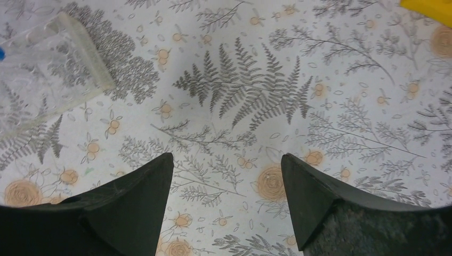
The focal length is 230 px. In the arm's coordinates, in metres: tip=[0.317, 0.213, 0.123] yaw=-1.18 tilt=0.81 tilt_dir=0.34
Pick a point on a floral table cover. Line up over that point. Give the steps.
Floral table cover: pixel (255, 79)
Spot straight below the gripper: (223, 139)
Offset right in the picture ≈ 0.037 m
Offset up in the picture ≈ 0.068 m
Picture right, in the arm's axes = (cos(yaw), sin(yaw)) = (cos(-1.18), sin(-1.18)) = (0.381, -0.925)
Picture up, in the arm's axes = (-sin(yaw), cos(yaw)) = (0.925, 0.381)
Move = offset right × picture right + offset up × picture up = 0.037 × (0.381, -0.925) + 0.068 × (0.925, 0.381) = (0.077, -0.008) m
New position = tip + move = (0.317, 0.213) + (0.077, -0.008) = (0.394, 0.205) m
Distance to move = √(0.077² + (-0.008)²) = 0.077 m
Lined up to begin with (within 0.02 m)? 0.077 ≥ 0.02, so no
